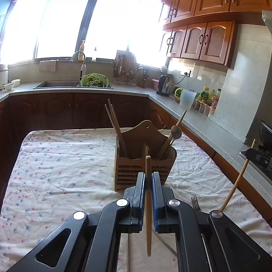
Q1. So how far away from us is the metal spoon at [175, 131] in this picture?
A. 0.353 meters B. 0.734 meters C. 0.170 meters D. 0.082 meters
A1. A.

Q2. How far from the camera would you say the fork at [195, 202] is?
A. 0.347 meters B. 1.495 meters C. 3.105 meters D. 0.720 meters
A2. A.

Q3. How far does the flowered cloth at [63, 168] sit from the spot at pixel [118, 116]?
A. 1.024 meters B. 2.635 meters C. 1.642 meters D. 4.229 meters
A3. A.

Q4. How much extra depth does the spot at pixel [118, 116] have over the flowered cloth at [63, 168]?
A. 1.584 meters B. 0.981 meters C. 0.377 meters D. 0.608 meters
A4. B.

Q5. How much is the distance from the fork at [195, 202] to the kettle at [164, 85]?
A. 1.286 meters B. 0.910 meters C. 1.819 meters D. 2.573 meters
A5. A.

